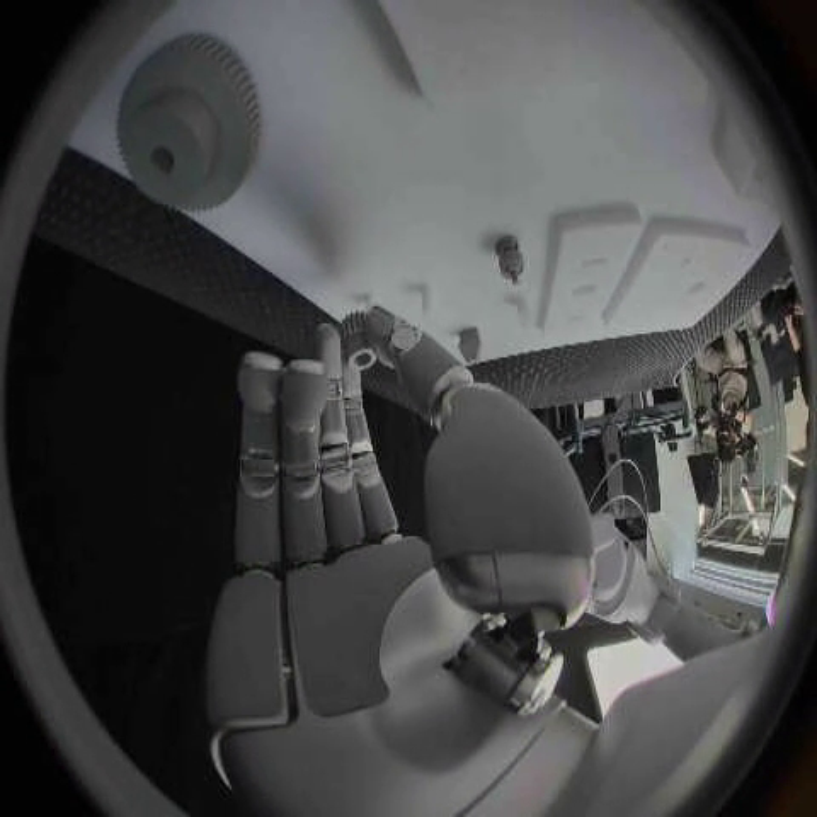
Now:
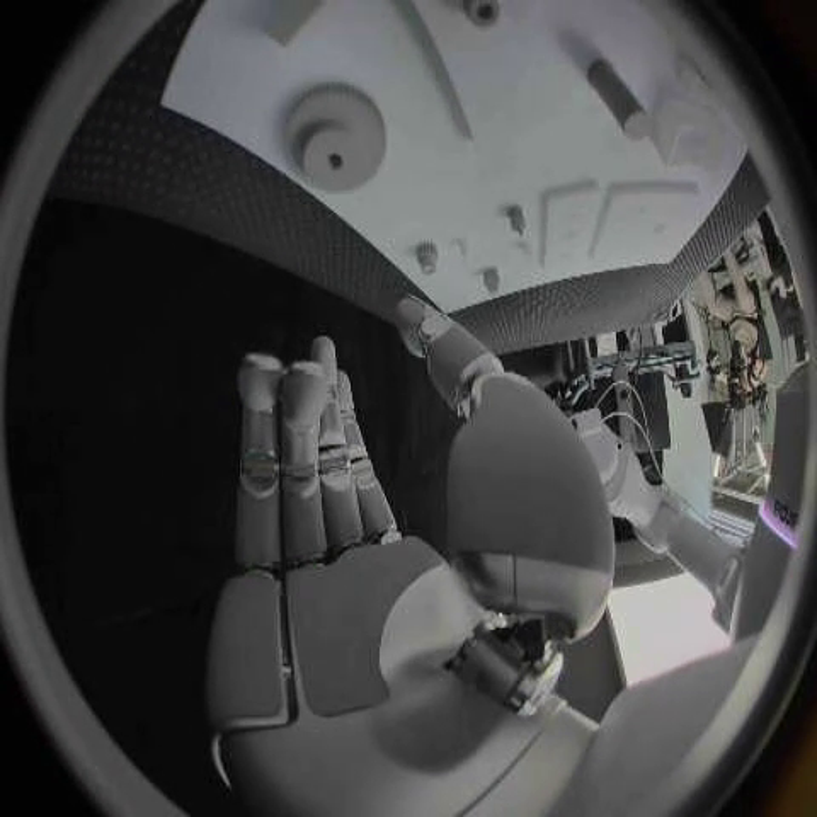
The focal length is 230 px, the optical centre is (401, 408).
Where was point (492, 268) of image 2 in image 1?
[472, 328]
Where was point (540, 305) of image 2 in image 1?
[528, 372]
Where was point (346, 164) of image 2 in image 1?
[178, 163]
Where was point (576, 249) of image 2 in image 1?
[587, 309]
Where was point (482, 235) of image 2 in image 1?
[456, 281]
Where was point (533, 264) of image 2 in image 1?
[529, 327]
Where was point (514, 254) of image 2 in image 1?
[505, 313]
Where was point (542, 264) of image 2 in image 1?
[540, 328]
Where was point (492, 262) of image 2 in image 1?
[473, 322]
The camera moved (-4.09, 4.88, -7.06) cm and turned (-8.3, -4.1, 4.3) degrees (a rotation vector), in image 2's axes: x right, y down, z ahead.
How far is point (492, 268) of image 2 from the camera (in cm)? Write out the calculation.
In image 1: (472, 328)
Lens distortion: too large to triangulate
Depth by eye: about 25.6 cm
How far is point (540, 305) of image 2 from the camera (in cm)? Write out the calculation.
In image 1: (528, 372)
Lens distortion: too large to triangulate
Depth by eye: about 36.7 cm
